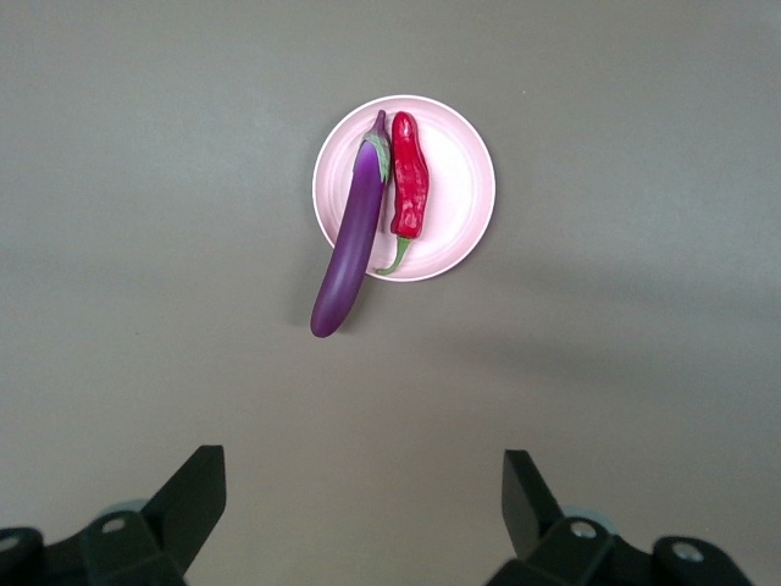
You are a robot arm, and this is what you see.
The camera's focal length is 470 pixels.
What planar move lines the claw up with the pink plate at (457, 148), no forward motion (m)?
Answer:
0.078 m to the right; 0.195 m up
How deep is the pink plate at (457, 148) relative to the fingertips, in the gripper's pointing direction (m)?
Answer:
0.374 m
